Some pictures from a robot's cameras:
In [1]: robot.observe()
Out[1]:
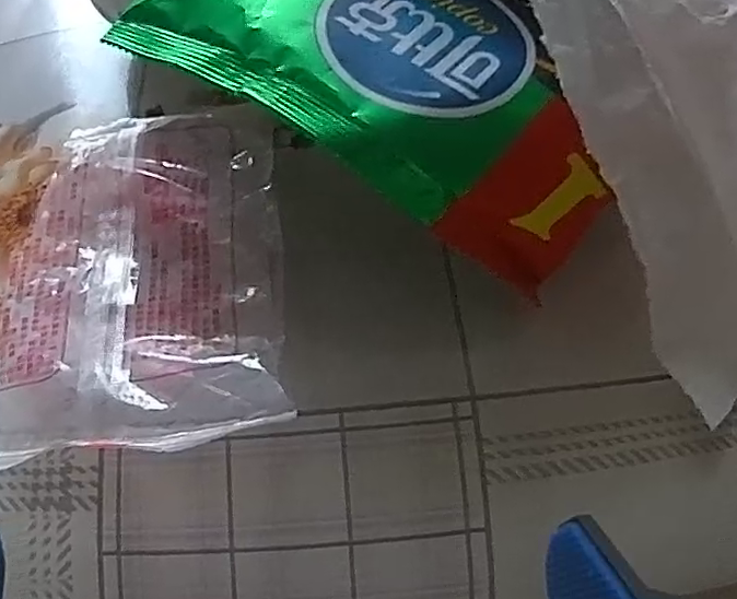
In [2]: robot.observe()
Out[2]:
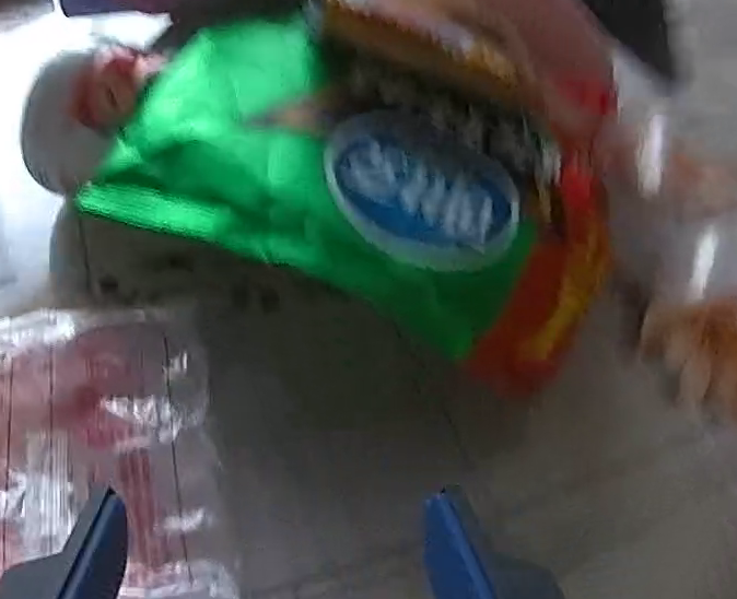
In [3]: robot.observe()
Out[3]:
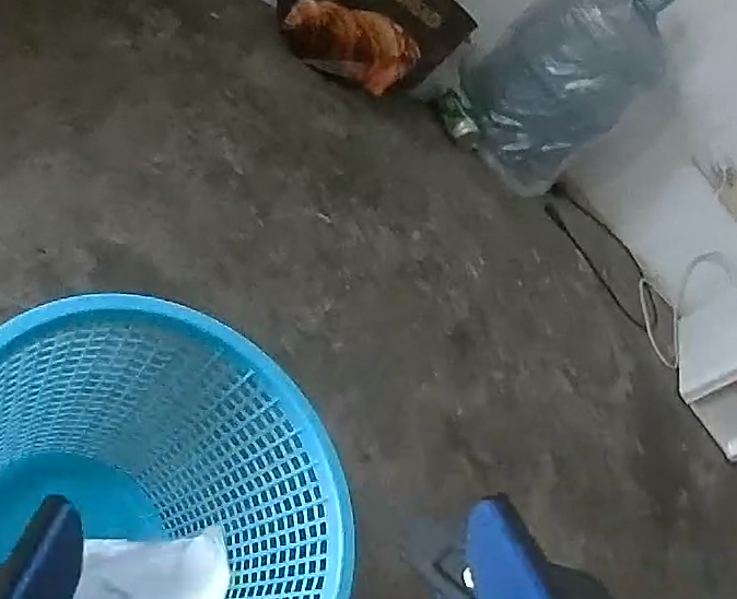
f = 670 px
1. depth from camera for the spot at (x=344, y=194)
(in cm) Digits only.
88.6
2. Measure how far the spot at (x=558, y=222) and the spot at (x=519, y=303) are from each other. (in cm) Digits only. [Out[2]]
3.1
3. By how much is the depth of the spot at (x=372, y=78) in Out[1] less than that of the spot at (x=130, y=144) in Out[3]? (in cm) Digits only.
53.7
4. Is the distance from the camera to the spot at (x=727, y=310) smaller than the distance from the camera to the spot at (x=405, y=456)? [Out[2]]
No
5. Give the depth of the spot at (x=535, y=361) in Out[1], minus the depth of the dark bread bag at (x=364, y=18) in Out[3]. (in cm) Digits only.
-73.6
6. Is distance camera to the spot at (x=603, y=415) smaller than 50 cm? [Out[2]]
Yes
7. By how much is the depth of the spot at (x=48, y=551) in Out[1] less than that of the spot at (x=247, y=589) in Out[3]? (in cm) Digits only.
25.2
